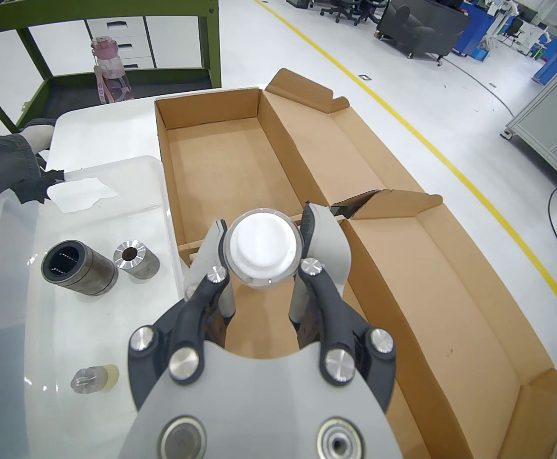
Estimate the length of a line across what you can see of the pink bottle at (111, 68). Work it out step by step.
Physical size ≈ 9.4 cm
Edges: (95, 72), (123, 66)
Apparent size = sqrt((123 - 95)^2 + (72 - 66)^2) = 29 px
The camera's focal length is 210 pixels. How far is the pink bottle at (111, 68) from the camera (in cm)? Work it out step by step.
Depth = focal length * physical size / apparent size = 210 * 9.4 / 29 = 68.1 cm
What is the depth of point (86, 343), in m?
0.242
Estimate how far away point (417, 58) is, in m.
2.667
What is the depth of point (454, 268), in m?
0.346
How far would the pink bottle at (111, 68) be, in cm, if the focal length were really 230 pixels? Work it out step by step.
Depth = focal length * physical size / apparent size = 230 * 9.4 / 29 = 74.6 cm
